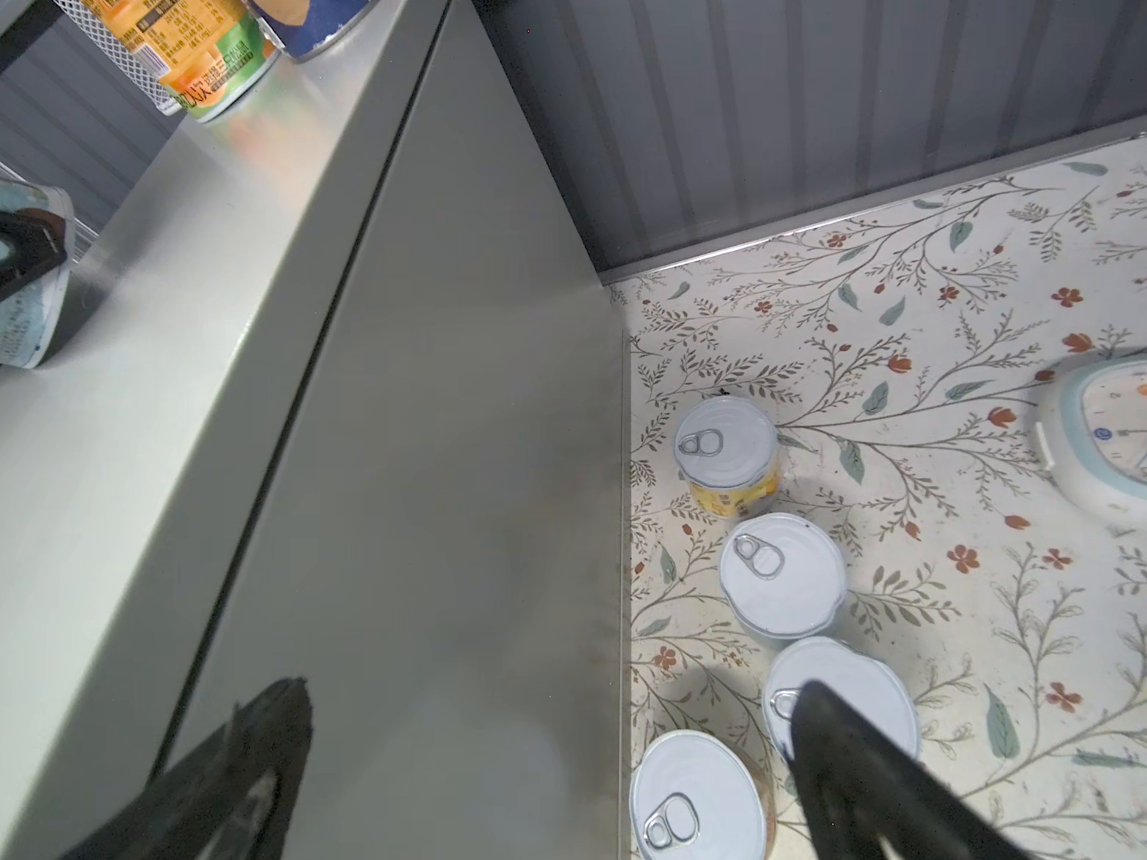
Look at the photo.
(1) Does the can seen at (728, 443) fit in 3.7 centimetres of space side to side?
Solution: No
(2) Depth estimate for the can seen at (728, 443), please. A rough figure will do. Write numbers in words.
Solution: Thirty-seven centimetres
